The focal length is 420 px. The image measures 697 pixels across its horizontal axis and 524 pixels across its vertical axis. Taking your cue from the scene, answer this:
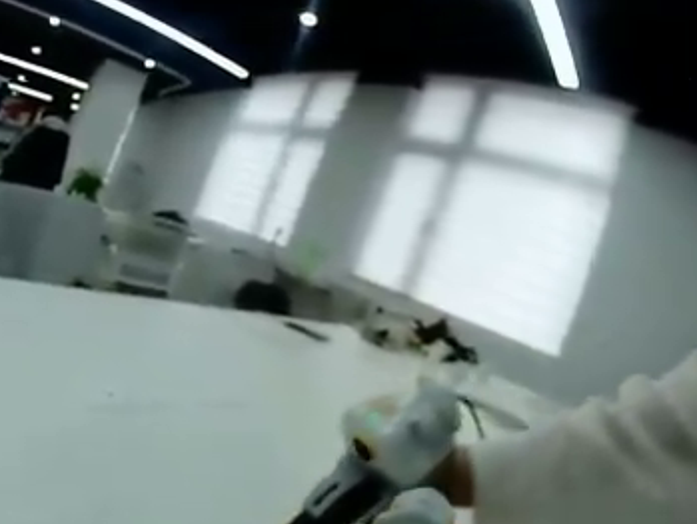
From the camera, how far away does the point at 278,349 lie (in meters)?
1.123

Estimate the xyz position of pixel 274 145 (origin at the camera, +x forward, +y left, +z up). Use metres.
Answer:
(3.791, 0.696, 1.094)

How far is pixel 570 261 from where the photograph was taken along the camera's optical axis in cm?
219.6

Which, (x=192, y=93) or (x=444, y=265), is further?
(x=192, y=93)

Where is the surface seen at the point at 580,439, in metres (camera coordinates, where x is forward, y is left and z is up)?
(0.260, -0.173, -0.128)

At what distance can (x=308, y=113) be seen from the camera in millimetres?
3648

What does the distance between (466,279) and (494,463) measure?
233.6cm

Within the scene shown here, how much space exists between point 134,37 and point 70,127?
1365 millimetres

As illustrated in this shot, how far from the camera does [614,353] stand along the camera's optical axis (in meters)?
1.938

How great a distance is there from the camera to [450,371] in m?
1.630

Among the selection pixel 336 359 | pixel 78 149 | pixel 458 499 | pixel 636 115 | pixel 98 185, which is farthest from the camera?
pixel 78 149

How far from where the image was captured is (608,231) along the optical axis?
2.095m

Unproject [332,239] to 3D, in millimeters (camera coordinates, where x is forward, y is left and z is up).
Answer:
(3186, 122, 175)

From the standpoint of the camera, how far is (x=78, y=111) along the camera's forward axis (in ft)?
14.246

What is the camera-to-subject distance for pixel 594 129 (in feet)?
7.373

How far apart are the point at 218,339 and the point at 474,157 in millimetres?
2207

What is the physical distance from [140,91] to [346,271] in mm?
4197

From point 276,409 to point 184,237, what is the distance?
2759 millimetres

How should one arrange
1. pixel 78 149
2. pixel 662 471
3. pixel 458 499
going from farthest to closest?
1. pixel 78 149
2. pixel 458 499
3. pixel 662 471

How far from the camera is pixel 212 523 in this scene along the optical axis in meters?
0.353

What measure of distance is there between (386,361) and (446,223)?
4.763 ft

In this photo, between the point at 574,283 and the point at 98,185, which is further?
the point at 98,185

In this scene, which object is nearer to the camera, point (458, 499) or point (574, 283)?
point (458, 499)
